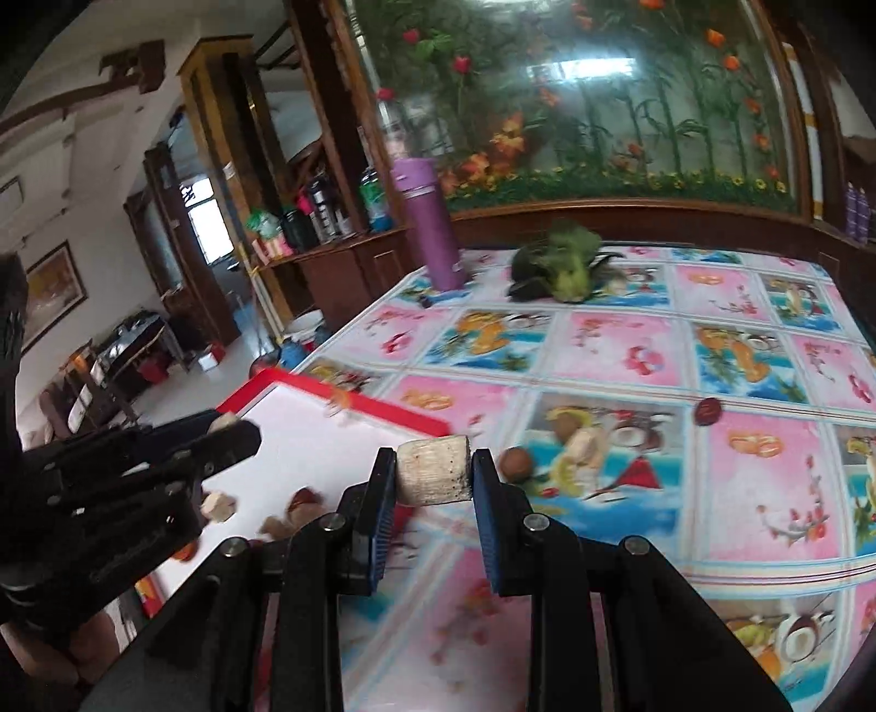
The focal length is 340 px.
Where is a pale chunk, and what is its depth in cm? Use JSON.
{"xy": [434, 474], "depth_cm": 11.3}
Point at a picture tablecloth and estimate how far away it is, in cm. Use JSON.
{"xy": [618, 339], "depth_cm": 30.9}
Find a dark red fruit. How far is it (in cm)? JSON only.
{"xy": [707, 411], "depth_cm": 18.5}
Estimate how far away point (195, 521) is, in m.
0.072
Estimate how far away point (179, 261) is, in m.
2.700
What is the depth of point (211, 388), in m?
2.400
